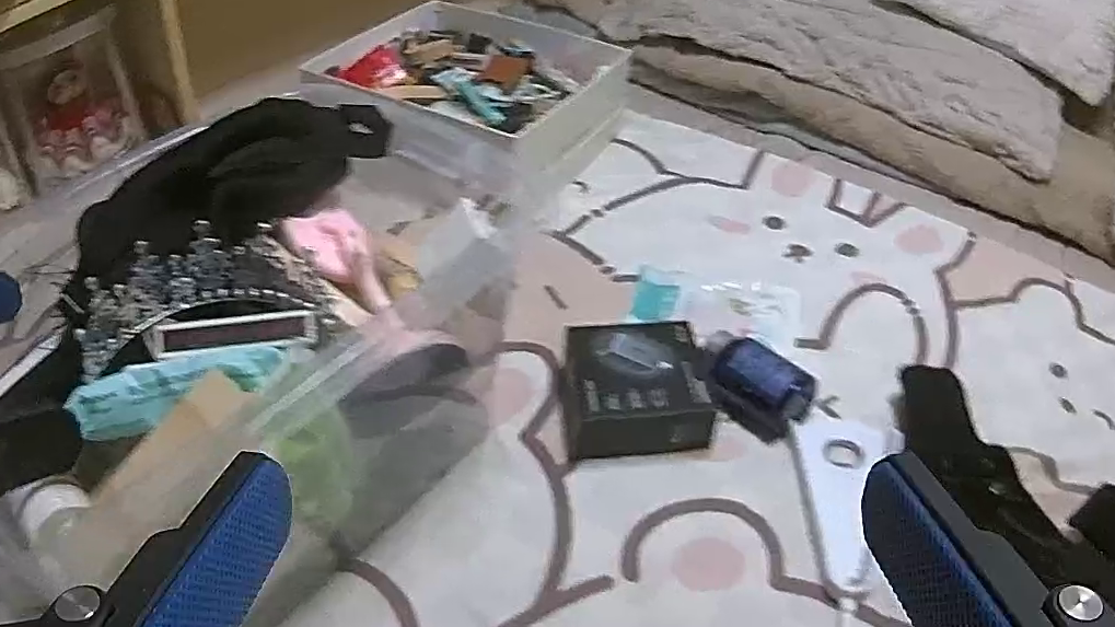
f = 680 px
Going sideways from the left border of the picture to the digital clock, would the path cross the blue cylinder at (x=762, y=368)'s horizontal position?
No.
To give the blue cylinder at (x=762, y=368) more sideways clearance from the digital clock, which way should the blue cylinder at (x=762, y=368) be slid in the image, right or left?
Right.
